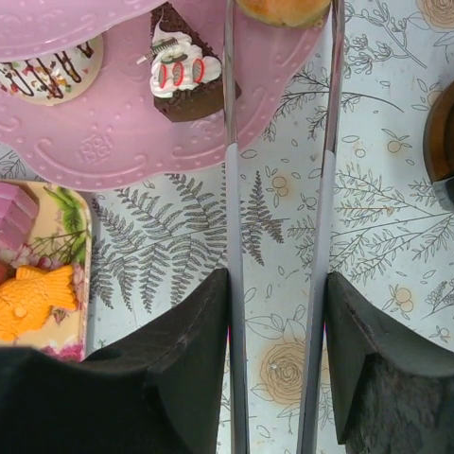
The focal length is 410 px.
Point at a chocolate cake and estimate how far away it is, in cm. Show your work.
Location: (185, 66)
Endpoints: (152, 64), (218, 58)
Span in the image = sqrt((218 - 152)**2 + (64 - 58)**2) = 66 px
True span ~ 3.7 cm
Distance from the camera = focal length * true span / span in the image = 410 * 3.7 / 66 = 23.0 cm
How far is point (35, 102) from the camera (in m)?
0.249
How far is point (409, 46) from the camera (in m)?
0.266
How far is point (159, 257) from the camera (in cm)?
26.8
